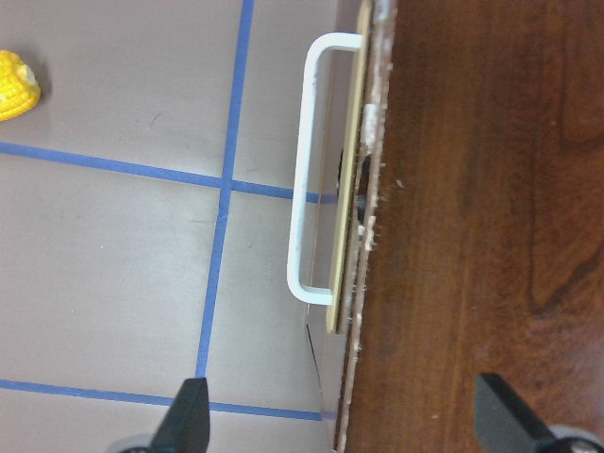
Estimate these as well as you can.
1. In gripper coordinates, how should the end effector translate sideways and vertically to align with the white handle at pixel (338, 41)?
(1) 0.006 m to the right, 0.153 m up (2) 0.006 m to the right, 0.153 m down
(1) 0.006 m to the right, 0.153 m up
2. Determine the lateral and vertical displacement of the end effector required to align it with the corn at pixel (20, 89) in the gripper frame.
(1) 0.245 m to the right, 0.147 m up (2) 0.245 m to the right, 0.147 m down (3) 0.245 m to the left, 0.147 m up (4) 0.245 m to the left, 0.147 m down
(3) 0.245 m to the left, 0.147 m up
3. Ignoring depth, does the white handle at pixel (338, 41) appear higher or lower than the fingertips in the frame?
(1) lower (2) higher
(2) higher
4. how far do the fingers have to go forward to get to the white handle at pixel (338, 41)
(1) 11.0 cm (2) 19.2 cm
(1) 11.0 cm
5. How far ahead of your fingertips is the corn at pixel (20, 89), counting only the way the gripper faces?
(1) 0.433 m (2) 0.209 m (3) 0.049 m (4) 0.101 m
(2) 0.209 m
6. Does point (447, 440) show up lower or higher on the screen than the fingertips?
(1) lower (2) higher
(1) lower
